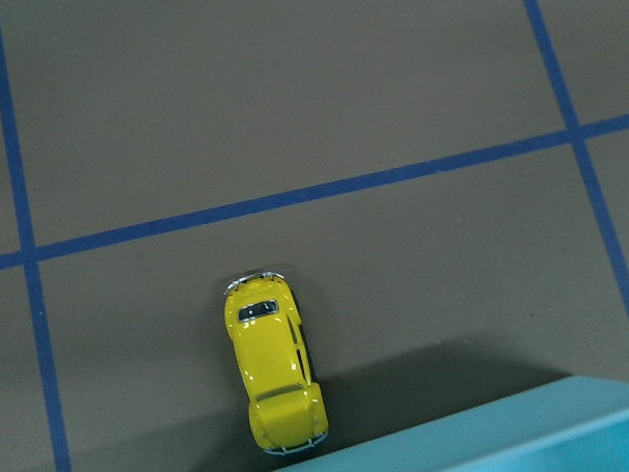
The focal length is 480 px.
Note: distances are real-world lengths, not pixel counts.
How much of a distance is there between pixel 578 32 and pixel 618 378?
248 millimetres

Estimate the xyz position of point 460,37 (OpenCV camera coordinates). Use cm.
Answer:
(10.8, -14.7, 35.3)

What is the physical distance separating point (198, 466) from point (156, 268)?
137 mm

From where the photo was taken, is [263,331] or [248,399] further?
[248,399]

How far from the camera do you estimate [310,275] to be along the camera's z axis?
33.5cm

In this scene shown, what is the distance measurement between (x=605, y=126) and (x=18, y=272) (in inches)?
17.02

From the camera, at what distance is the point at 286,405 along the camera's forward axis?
294 millimetres

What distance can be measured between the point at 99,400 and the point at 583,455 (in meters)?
0.326

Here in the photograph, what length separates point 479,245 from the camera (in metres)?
0.334

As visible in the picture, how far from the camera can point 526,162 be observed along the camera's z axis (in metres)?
0.339

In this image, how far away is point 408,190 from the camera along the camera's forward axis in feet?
1.115

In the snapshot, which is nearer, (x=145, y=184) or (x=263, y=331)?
(x=263, y=331)

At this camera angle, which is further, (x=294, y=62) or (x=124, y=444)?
(x=294, y=62)

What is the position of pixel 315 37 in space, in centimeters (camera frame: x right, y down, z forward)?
(0.0, -14.8, 35.7)

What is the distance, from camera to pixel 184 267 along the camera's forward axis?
33.8 cm

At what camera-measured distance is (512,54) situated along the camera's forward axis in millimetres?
349

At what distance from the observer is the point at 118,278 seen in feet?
1.110

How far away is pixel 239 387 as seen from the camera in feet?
1.075

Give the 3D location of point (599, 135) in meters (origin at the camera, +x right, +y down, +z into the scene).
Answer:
(0.204, -0.072, 0.340)

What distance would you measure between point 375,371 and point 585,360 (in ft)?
0.468

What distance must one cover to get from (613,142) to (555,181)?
0.167 feet
